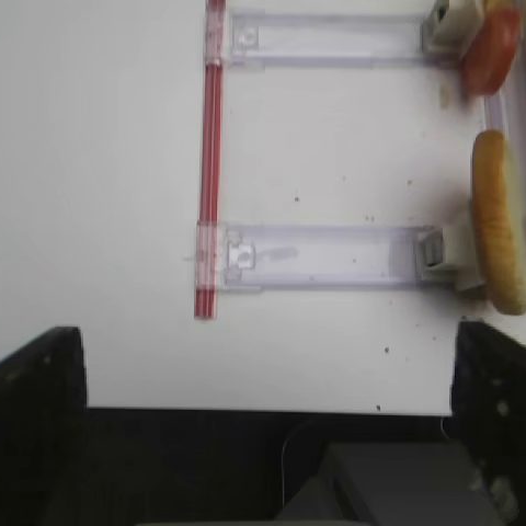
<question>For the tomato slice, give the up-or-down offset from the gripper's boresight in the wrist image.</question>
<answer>Moving 0.054 meters up aligns it.</answer>
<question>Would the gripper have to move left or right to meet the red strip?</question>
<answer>Left, judging by the image.</answer>
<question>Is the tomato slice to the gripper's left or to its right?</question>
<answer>Should be right.</answer>
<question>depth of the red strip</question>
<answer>0.295 meters, roughly.</answer>
